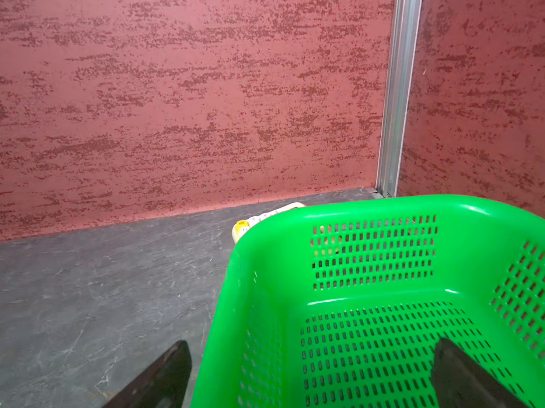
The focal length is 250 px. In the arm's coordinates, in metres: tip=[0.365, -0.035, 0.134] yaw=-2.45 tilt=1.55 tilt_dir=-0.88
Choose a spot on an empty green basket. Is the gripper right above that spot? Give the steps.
Empty green basket: at (379, 206)
Going straight down, the gripper lands: below the picture
Error right in the picture ≈ 0.069 m
Error up in the picture ≈ 0.151 m
Picture right, in the arm's axes = (cos(yaw), sin(yaw)) = (cos(-2.45), sin(-2.45)) = (-0.770, -0.638)
Picture up, in the arm's axes = (-sin(yaw), cos(yaw)) = (0.638, -0.770)
Move = error right * picture right + error up * picture up = 0.069 * (-0.770, -0.638) + 0.151 * (0.638, -0.770) = (0.043, -0.160) m
New position = tip + move = (0.365, -0.035) + (0.043, -0.160) = (0.408, -0.195) m
Distance to move = sqrt(0.043^2 + (-0.160)^2) = 0.166 m
Lined up (within 0.02 m)? 0.166 >= 0.02, so no
